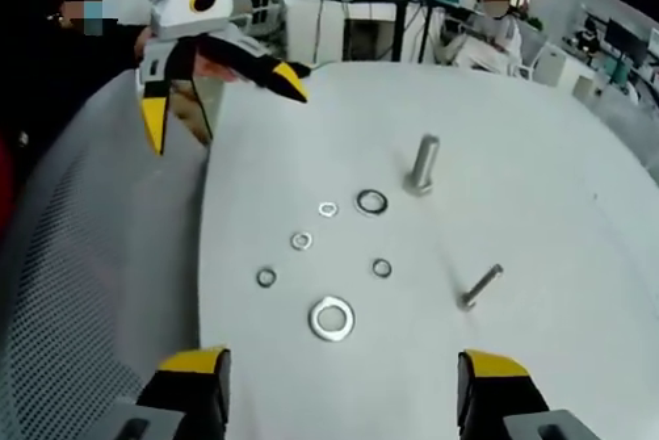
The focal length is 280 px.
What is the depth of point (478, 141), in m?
0.365
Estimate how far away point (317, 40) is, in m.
1.689
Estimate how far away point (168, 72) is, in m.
0.186
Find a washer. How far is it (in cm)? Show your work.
Location: (330, 304)
Opposite edges: (316, 304), (347, 335)
Span in the image = √((347 - 316)² + (335 - 304)²) = 44 px
True span ≈ 3.4 cm
Depth = focal length × true span / span in the image = 280 × 3.4 / 44 = 21.6 cm
